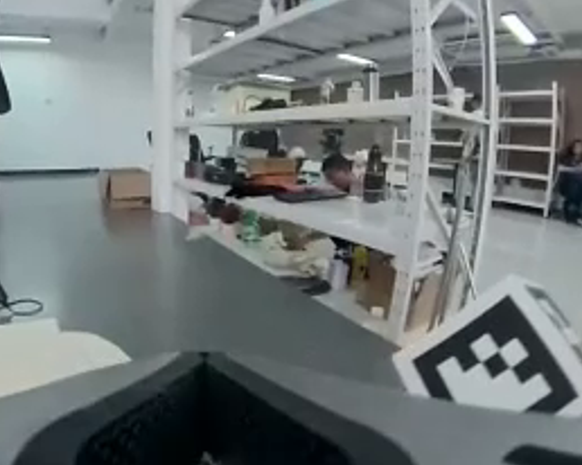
Question: Say which is nearer to the lens: point 413,369 or point 483,222. Reply in plain English.
Answer: The nearer one is point 413,369.

Question: Say which is nearer to the lens: point 64,123 or the bin at 3,371. Reply in plain English.
Answer: The nearer one is the bin at 3,371.

Question: Say which is nearer to the lens: point 127,7 or point 55,39. Reply in plain English.
Answer: The nearer one is point 127,7.

Question: Say which is nearer to the lens: point 280,240 or point 258,141. Reply in plain English.
Answer: The nearer one is point 280,240.

Question: need distance the bin at 3,371 to point 64,123
Reply in plain English.
Answer: It comes to 18.8 feet.

Question: distance from point 55,39 to point 258,141? Reply in plain English.
Answer: roughly 13.0 feet

